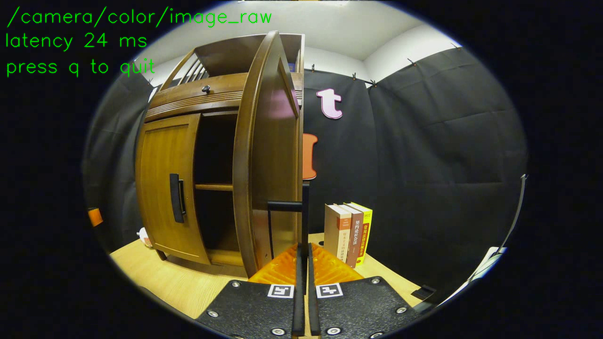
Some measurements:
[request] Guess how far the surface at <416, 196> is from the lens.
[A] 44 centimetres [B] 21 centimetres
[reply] A
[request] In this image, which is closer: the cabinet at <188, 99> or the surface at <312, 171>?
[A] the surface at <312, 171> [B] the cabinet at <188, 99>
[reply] B
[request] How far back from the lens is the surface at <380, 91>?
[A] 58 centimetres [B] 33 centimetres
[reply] A
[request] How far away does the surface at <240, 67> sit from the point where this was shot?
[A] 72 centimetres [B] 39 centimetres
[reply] B
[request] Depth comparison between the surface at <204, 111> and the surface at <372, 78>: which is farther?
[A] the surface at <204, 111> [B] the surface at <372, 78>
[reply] B
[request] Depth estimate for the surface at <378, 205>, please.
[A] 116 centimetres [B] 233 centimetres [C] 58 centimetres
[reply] C
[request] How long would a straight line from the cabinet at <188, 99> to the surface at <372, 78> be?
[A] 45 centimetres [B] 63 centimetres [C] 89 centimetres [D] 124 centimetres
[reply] C
